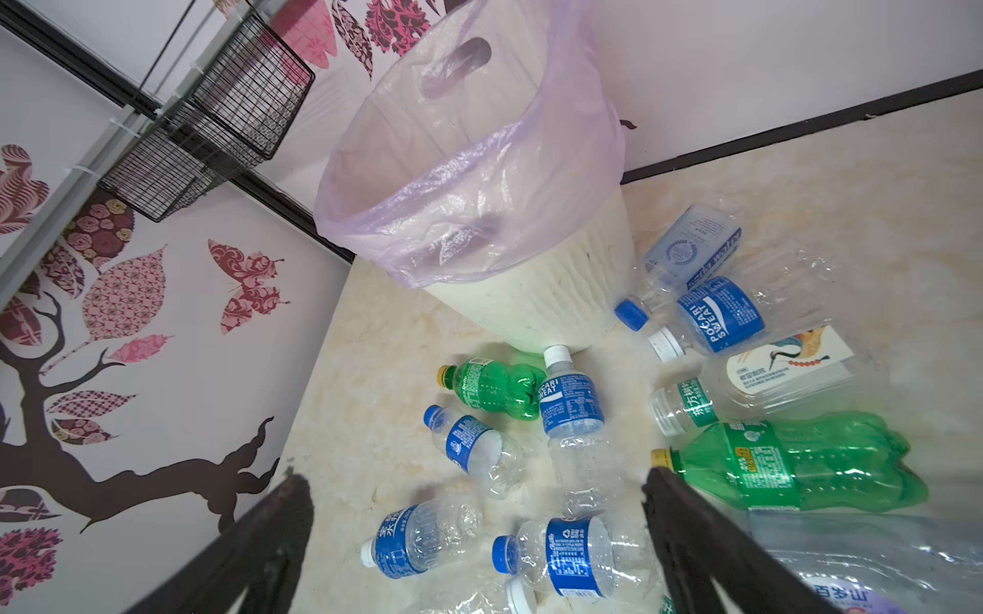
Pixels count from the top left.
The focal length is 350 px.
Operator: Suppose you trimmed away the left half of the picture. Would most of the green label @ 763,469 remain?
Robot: yes
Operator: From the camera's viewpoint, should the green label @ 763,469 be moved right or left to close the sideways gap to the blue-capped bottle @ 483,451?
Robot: left
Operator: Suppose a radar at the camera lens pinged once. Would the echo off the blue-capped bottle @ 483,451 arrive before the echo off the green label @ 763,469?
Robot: no
